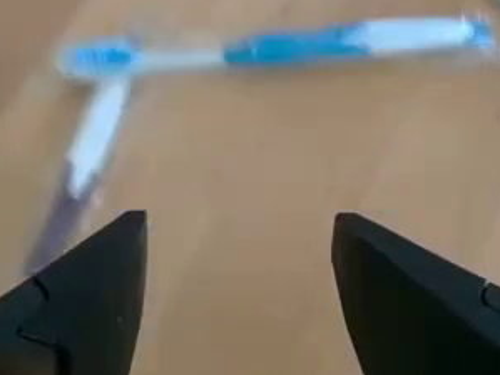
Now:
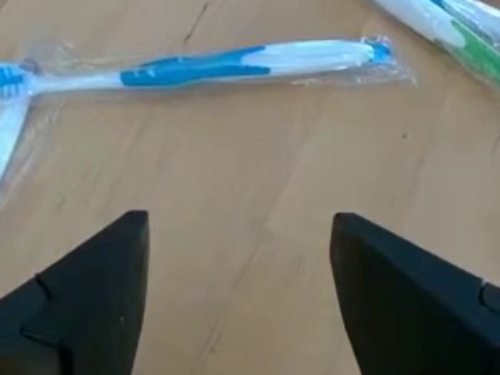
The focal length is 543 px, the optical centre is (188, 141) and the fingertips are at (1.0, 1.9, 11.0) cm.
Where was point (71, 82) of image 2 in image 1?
[173, 58]
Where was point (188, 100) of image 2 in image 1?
[287, 77]
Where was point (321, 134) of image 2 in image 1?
[416, 118]
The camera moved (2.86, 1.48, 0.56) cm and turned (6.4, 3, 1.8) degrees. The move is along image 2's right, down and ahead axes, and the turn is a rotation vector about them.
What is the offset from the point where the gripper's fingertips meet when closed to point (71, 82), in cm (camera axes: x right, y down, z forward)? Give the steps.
In image 1: (173, 58)
Lens distortion: small
With the camera's turn undone = (173, 58) rotated by (-6.4, -3, -1.8) degrees = (143, 120)
Disparity in x = 143 - 71 = 72 px
Pixels from centre = 143 - 188 = -45 px
Depth = (focal length * move right - pixels from centre * move ahead) / disparity = (543 * 2.86 - (-45) * 0.56) / 72 = (1552.98 - (-25.2)) / 72 = 1578.18 / 72 = 21.9 cm
Right of the camera = (x - centre x) * depth / focal length = (71 - 188) * 21.9 / 543 = -4.7 cm
Down from the camera = (y - centre y) * depth / focal length = (82 - 141) * 21.9 / 543 = -2.4 cm
Offset = (right, down, depth) - fingertips = (-4.7, -2.4, 21.9) - (1.0, 1.9, 11.0) = (-5.7, -4.3, 10.9) cm
Between the fingers? no
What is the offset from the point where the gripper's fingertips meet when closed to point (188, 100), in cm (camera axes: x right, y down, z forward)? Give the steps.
In image 1: (287, 77)
Lens distortion: small
With the camera's turn undone = (287, 77) rotated by (-6.4, -3, -1.8) degrees = (256, 136)
Disparity in x = 256 - 188 = 68 px
Pixels from centre = 256 - 188 = 68 px
Depth = (focal length * move right - pixels from centre * move ahead) / disparity = (543 * 2.86 - 68 * 0.56) / 68 = (1552.98 - 38.08) / 68 = 1514.9 / 68 = 22.3 cm
Right of the camera = (x - centre x) * depth / focal length = (188 - 188) * 22.3 / 543 = 0.0 cm
Down from the camera = (y - centre y) * depth / focal length = (100 - 141) * 22.3 / 543 = -1.7 cm
Offset = (right, down, depth) - fingertips = (0.0, -1.7, 22.3) - (1.0, 1.9, 11.0) = (-1.0, -3.6, 11.3) cm
Between the fingers? no
